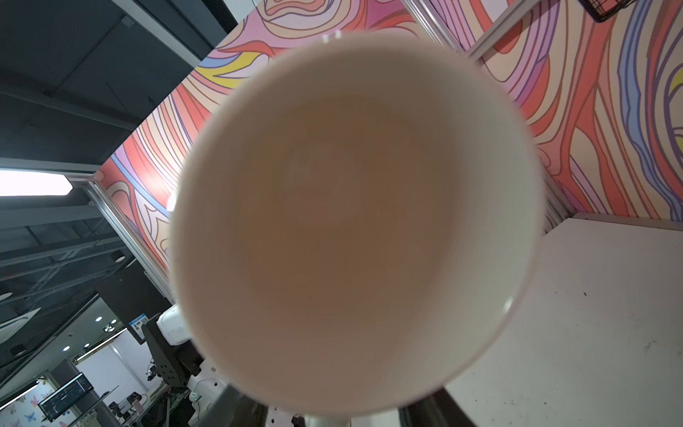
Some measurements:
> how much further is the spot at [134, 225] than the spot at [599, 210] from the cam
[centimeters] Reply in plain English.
Close to 17.9cm.
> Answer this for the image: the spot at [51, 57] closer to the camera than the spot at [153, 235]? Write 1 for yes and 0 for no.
0
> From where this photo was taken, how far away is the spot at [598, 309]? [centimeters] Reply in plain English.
It's 39.1cm away.
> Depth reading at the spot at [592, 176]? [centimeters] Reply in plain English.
Somewhere near 52.7cm.
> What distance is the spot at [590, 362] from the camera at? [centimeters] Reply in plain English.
That's 34.5cm.
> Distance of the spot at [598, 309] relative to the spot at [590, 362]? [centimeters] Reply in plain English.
They're about 9.6cm apart.
